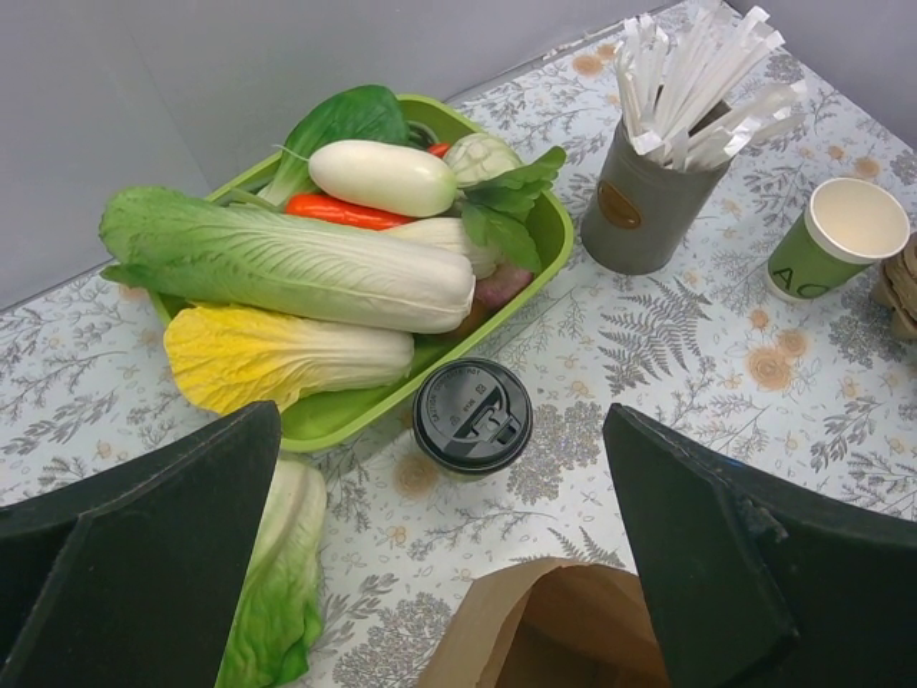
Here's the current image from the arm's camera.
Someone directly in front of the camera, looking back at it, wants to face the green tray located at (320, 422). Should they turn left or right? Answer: Right.
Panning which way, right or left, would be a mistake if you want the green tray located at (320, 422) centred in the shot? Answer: Right.
